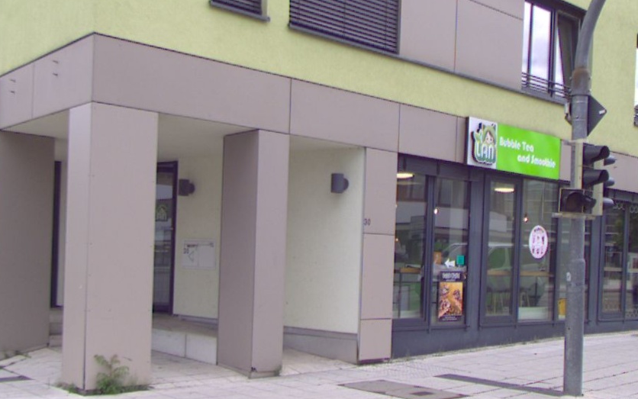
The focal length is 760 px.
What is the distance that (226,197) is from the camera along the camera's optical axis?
1064 centimetres

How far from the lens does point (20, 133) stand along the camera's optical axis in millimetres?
11239

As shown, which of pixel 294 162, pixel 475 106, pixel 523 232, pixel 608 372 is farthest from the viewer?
pixel 523 232

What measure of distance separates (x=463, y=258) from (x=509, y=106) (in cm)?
278

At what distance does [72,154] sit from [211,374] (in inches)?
124

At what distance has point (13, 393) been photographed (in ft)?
26.8

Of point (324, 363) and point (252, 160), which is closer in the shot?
point (252, 160)

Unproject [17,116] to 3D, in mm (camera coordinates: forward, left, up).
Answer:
(10480, 4152, 1092)

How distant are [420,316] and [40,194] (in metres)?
6.21

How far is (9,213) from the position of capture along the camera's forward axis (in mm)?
11076

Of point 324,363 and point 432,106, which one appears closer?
point 324,363

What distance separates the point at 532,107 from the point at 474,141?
1.90 m

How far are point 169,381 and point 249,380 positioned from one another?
1000 millimetres

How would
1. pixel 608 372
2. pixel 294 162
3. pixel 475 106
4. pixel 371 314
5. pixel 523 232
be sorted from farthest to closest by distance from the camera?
pixel 523 232 > pixel 475 106 > pixel 294 162 > pixel 371 314 > pixel 608 372

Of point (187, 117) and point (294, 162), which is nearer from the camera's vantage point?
point (187, 117)

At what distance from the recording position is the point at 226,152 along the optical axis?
10.7 metres

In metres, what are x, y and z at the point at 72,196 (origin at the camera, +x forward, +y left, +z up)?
(8.95, 2.92, 0.03)

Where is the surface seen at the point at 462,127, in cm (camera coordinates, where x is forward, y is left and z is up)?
(1276, -238, 114)

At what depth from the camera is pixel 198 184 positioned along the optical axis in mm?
13325

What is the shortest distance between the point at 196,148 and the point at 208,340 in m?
3.47

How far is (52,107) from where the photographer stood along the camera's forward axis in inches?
376

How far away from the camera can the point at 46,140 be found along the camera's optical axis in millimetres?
11479

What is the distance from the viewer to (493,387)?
9.15 m
